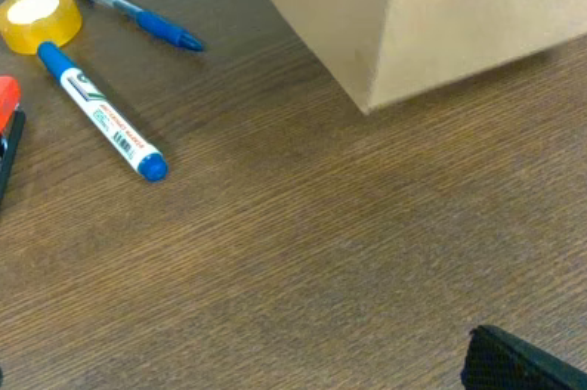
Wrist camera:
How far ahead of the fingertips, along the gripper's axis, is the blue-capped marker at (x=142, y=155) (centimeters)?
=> 16
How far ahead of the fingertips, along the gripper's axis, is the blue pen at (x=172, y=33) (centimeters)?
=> 25
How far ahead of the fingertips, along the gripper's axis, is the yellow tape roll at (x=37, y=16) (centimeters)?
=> 27
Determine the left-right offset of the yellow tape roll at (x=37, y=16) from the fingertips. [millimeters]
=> left 134
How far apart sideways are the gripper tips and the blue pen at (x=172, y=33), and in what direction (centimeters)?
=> left 4
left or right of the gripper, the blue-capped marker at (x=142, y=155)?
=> left
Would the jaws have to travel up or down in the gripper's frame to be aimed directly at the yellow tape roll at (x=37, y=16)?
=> up
